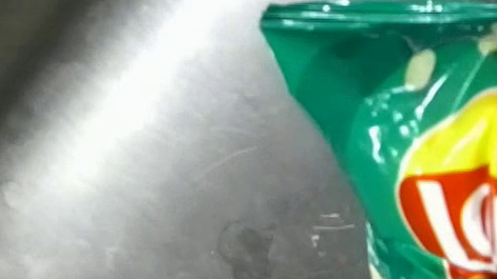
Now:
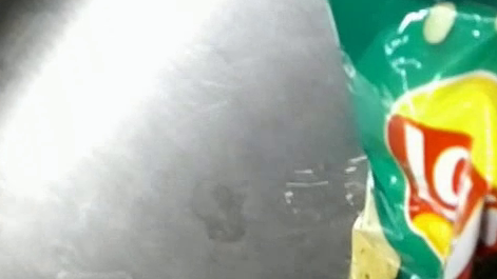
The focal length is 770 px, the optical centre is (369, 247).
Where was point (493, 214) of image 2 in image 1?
moved
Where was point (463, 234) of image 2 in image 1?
moved
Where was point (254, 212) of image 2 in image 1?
[280, 255]
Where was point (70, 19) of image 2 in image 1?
[99, 69]
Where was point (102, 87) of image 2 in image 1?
[131, 135]
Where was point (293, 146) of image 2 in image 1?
[320, 191]
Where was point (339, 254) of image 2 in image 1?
out of view
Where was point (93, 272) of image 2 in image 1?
out of view
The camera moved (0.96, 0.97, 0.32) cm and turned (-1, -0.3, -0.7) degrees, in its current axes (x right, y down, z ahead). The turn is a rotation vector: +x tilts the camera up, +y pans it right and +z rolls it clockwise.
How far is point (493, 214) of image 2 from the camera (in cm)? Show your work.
In image 1: it moved, so can't triangulate
Depth ~ 15.2 cm
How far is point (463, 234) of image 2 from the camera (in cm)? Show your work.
In image 1: it moved, so can't triangulate
Depth ~ 15.4 cm
